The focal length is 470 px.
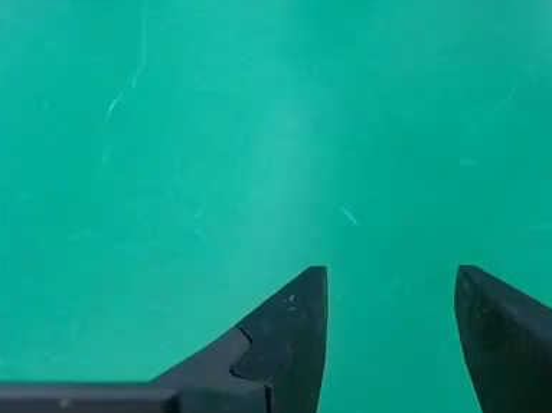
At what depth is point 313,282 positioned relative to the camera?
9.4 centimetres

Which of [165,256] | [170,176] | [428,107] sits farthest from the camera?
[428,107]

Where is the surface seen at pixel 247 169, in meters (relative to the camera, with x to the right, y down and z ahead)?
(-0.014, -0.019, 0.244)

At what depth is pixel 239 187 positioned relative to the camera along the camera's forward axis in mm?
238

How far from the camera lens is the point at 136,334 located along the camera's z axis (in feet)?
0.67

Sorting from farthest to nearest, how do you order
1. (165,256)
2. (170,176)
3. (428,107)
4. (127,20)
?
1. (127,20)
2. (428,107)
3. (170,176)
4. (165,256)

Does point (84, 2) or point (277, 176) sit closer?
point (277, 176)

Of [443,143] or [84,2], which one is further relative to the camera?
[84,2]

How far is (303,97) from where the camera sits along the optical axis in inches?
10.54

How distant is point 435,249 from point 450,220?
19 mm

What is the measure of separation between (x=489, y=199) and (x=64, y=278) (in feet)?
0.68

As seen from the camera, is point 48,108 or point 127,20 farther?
point 127,20

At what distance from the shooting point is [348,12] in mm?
303

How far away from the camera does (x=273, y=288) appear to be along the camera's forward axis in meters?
0.21

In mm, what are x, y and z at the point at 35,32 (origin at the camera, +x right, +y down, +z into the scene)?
(-134, -99, 288)

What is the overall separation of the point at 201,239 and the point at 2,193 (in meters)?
0.09

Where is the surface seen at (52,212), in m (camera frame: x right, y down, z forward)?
(-0.101, 0.003, 0.232)

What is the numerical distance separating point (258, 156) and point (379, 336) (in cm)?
11.0

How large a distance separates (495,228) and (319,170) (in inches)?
3.78

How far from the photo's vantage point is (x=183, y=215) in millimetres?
231

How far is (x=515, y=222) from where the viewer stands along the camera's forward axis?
22.8cm

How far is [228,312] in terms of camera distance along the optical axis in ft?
0.68

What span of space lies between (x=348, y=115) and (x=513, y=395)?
0.682ft
